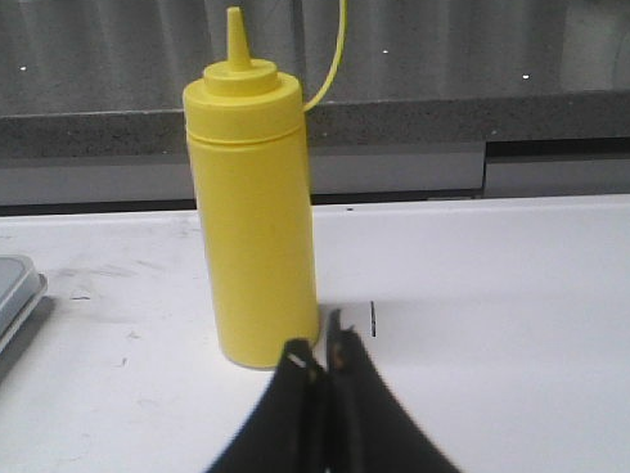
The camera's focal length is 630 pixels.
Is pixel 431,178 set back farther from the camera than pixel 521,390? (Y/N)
Y

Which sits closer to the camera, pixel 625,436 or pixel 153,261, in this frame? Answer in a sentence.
Of the two, pixel 625,436 and pixel 153,261, the one nearest the camera is pixel 625,436.

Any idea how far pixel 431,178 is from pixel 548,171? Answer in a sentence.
The distance of pixel 431,178 from pixel 548,171 is about 0.099 m.

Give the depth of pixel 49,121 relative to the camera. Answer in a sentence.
The depth of pixel 49,121 is 0.524 m.

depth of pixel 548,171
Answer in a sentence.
The depth of pixel 548,171 is 0.545 m.

